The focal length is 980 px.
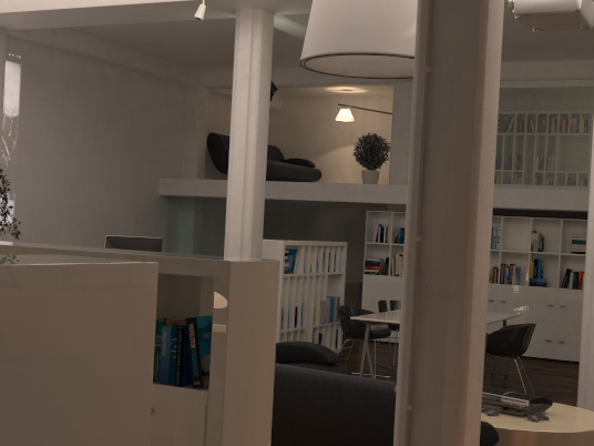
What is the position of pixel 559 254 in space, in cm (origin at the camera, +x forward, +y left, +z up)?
(1726, -457, -55)

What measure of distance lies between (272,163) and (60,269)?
17858 millimetres

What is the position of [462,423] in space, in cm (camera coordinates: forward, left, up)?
(546, -92, -111)

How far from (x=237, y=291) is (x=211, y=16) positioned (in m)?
9.65

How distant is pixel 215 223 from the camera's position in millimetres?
20196

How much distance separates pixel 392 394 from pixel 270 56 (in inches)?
320

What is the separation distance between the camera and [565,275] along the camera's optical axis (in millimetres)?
17228

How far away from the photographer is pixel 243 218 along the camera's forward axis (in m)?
13.2

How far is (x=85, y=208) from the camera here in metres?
18.2

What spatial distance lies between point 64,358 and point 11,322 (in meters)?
0.34

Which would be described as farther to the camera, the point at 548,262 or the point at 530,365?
the point at 548,262

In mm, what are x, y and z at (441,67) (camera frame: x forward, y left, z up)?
(5538, -807, 869)

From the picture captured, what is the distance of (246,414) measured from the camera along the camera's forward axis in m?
4.94

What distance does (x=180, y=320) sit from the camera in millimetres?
5056

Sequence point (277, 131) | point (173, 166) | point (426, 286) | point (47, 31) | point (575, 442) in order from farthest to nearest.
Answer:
point (277, 131)
point (173, 166)
point (47, 31)
point (575, 442)
point (426, 286)

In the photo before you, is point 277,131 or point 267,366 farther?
point 277,131

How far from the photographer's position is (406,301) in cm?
559

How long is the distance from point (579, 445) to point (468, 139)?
364cm

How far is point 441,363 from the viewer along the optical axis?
549 centimetres

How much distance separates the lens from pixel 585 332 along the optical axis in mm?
11328

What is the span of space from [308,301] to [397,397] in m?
9.41

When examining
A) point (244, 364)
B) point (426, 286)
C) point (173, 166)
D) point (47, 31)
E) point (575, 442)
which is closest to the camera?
point (244, 364)

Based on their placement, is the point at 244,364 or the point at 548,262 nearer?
the point at 244,364
